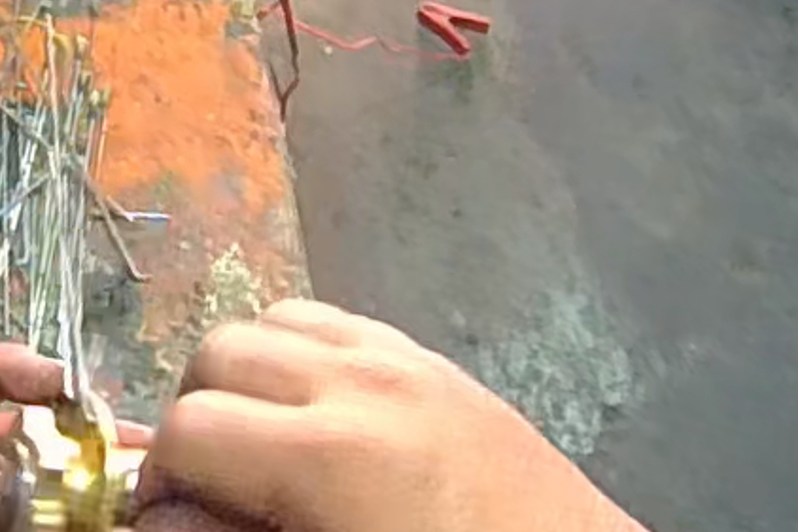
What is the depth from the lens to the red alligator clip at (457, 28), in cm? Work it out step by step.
Edges: (417, 7), (488, 33)
True size across the view: about 8.1 cm
Apparent size = sqrt((488 - 417)^2 + (33 - 7)^2) = 76 px
Focal length: about 1110 px
Distance = focal length * true size / apparent size = 1110 * 8.1 / 76 = 118.3 cm
